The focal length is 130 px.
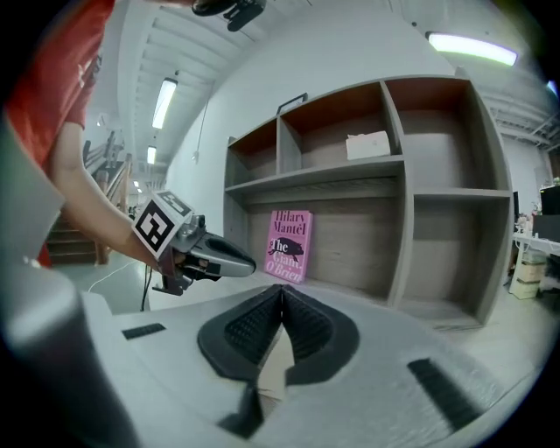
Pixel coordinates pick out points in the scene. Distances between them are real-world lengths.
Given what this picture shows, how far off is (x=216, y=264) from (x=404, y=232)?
347mm

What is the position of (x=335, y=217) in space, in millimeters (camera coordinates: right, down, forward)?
(171, -9, 402)

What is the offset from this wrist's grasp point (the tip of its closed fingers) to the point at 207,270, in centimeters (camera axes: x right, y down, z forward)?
(-9.9, 2.0, 6.3)

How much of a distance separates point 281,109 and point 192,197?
138.2cm

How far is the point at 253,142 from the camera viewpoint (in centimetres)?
51.6

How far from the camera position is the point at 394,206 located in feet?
0.967

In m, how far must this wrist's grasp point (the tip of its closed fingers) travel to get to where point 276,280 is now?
0.367

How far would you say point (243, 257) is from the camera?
0.229 metres

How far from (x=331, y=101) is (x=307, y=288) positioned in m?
0.557

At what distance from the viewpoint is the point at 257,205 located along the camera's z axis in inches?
24.05

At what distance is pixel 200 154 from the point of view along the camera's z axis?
120.2cm

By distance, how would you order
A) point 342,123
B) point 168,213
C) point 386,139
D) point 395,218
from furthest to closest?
point 342,123 > point 395,218 > point 386,139 > point 168,213

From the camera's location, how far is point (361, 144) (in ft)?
0.759

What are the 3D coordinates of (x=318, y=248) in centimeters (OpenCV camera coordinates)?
(12.8, 9.5, 43.7)

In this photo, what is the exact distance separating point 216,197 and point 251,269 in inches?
34.81

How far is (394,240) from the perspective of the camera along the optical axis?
296 mm

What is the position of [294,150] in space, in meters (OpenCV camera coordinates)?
(0.044, -0.243, 0.424)

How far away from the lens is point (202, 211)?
1130 mm

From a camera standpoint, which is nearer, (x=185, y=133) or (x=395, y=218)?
(x=395, y=218)

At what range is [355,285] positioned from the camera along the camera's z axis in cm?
35.8

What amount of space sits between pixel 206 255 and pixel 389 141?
0.483 metres

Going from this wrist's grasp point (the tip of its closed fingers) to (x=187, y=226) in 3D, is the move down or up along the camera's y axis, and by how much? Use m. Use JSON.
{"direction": "up", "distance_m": 0.044}

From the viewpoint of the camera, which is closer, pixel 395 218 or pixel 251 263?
pixel 251 263

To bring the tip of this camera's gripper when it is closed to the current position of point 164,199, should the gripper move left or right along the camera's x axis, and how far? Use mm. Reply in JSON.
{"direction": "left", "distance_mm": 160}

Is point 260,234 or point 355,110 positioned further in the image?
point 260,234

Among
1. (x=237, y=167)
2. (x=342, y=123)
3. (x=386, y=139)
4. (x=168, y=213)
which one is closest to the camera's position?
(x=168, y=213)

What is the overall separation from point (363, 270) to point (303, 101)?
2.157 feet
